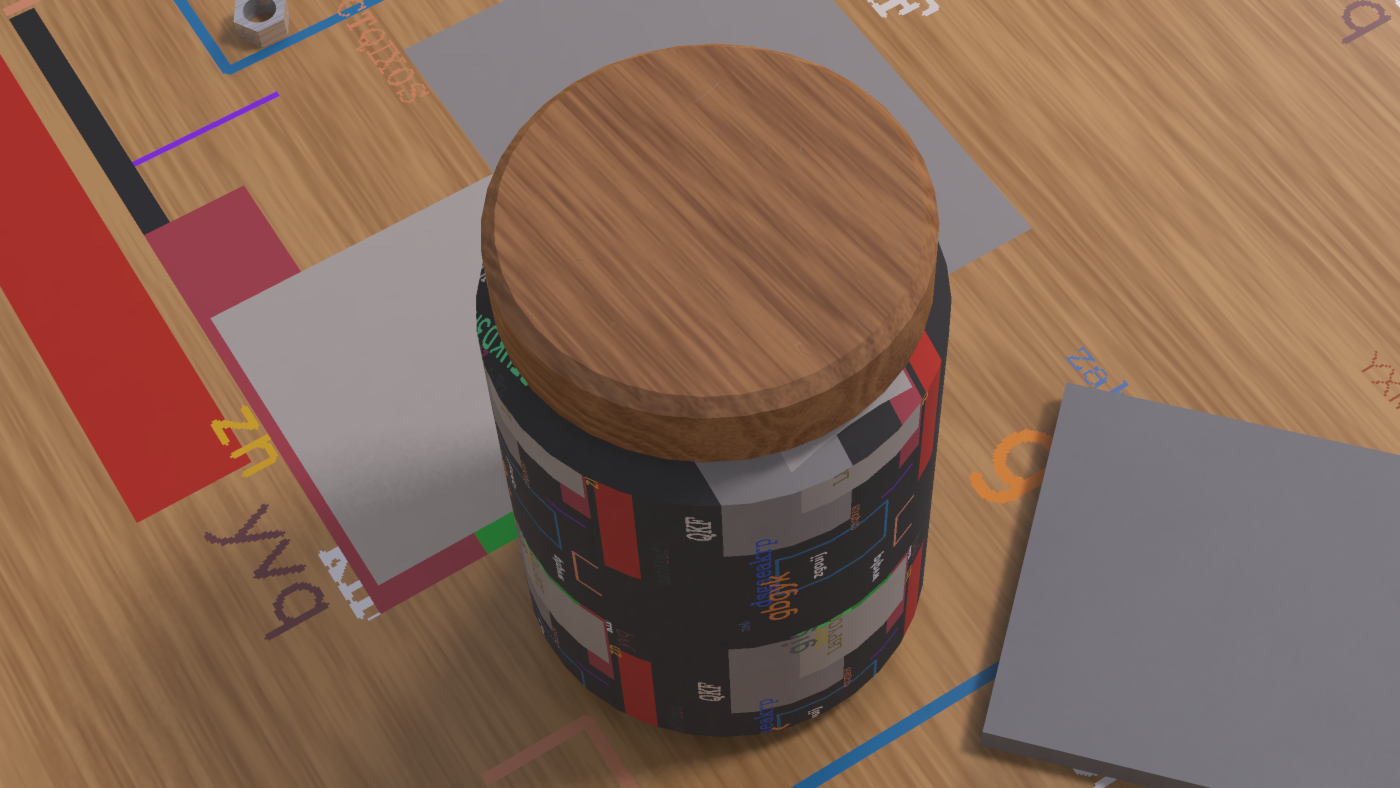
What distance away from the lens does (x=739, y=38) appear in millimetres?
463

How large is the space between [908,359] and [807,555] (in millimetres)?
34

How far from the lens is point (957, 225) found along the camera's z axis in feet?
1.440

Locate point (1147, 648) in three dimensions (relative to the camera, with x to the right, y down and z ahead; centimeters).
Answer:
(7.2, 4.1, 38.8)

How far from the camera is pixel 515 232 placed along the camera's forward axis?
31.6 cm

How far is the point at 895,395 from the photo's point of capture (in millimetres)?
322

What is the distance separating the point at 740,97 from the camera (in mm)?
327

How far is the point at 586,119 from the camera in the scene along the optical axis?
0.326m

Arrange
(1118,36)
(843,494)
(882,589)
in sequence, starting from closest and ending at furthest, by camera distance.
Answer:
(843,494) < (882,589) < (1118,36)

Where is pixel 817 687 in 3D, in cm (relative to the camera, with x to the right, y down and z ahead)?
(1.8, 4.5, 37.3)

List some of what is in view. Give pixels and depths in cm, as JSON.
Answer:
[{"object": "nut", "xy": [261, 29], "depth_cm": 46.1}]

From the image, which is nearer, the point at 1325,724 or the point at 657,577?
the point at 657,577

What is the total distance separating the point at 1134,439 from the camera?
40.8 centimetres

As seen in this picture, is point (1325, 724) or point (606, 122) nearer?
point (606, 122)

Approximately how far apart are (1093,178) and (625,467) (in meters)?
0.158

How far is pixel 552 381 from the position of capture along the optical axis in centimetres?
31.0

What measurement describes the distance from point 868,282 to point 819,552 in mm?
44

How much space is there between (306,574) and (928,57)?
0.154 metres
